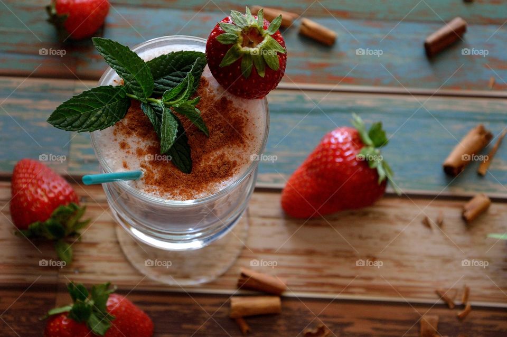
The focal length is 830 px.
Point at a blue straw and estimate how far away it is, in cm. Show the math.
Location: (111, 177)
Edge pixels: (82, 180), (142, 174)
Apparent size = √((142 − 82)² + (180 − 174)²) = 60 px
Physical size ≈ 2.5 cm
Depth = focal length × physical size ÷ apparent size = 830 × 2.5 ÷ 60 = 34.6 cm
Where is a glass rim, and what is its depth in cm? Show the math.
Location: (174, 201)
Edge pixels: (132, 49), (212, 199)
Apparent size = √((212 − 132)² + (199 − 49)²) = 170 px
Physical size ≈ 7.3 cm
Depth = focal length × physical size ÷ apparent size = 830 × 7.3 ÷ 170 = 35.6 cm
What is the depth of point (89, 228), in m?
0.433
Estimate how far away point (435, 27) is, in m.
0.476
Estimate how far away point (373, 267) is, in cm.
44.1
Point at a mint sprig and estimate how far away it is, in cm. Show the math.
Location: (146, 88)
Edge pixels: (57, 107), (198, 97)
Apparent size = √((198 − 57)² + (107 − 97)²) = 141 px
Physical size ≈ 5.9 cm
Depth = focal length × physical size ÷ apparent size = 830 × 5.9 ÷ 141 = 34.7 cm
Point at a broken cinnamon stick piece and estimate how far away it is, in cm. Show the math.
Location: (467, 150)
Edge pixels: (446, 172), (486, 129)
Apparent size = √((486 − 446)² + (172 − 129)²) = 59 px
Physical size ≈ 3.2 cm
Depth = focal length × physical size ÷ apparent size = 830 × 3.2 ÷ 59 = 45.0 cm
